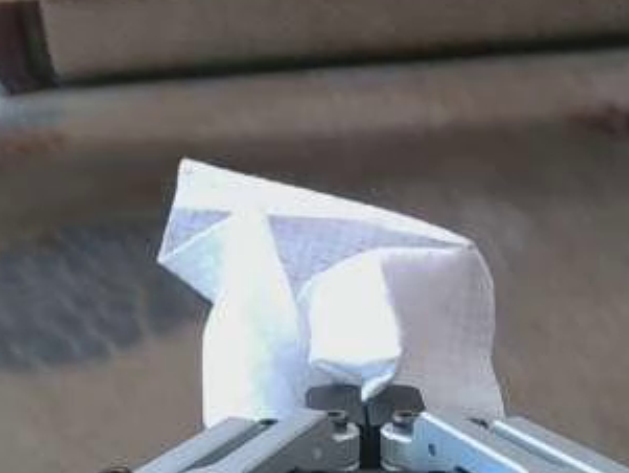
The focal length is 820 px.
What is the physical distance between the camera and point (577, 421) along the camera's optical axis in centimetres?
57.3

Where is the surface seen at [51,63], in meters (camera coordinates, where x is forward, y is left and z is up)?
(1.938, 0.627, 0.412)

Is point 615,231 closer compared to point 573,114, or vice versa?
point 615,231

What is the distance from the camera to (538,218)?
0.925m

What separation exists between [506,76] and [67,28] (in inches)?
39.59

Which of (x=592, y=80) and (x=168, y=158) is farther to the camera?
(x=592, y=80)

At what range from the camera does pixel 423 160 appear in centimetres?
117.8

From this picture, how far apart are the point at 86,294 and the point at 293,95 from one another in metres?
0.932

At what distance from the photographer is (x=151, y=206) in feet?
3.620

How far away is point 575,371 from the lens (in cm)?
63.2

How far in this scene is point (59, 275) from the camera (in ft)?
2.990

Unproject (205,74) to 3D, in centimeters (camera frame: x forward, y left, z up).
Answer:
(195.9, 26.0, 39.0)

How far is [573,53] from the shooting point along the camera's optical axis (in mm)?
1832

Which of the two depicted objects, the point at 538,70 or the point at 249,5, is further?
the point at 249,5

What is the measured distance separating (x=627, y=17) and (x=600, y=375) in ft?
4.441

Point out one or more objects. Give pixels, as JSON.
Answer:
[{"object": "crumpled white tissue", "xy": [329, 291]}]

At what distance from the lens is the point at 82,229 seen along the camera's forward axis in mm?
1048

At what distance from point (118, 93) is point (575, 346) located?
1.480m
